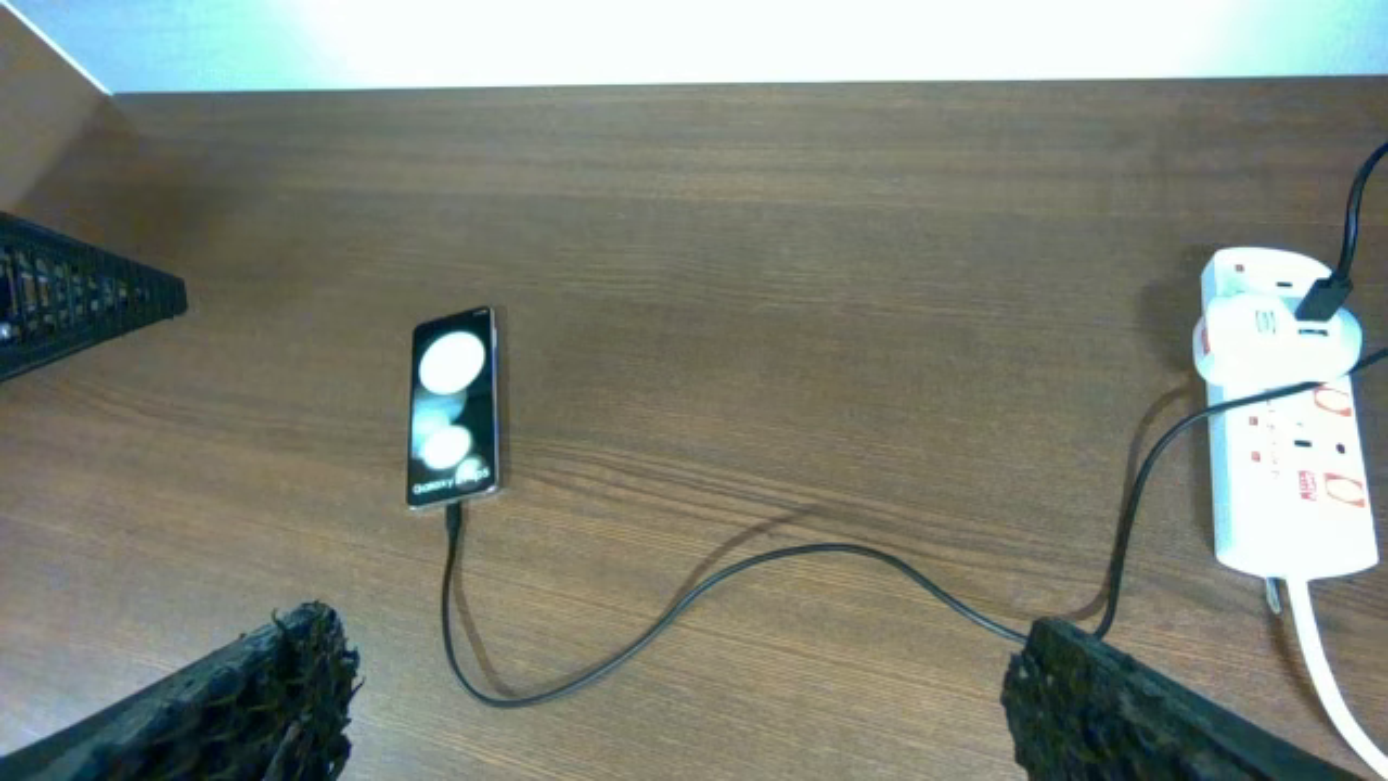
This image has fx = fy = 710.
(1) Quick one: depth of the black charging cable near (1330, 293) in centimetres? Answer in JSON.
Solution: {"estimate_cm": 36.6}
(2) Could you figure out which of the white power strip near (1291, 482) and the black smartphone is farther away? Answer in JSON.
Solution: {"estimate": "black smartphone"}
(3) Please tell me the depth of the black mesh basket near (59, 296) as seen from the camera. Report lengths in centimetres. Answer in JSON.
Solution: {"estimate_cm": 26.5}
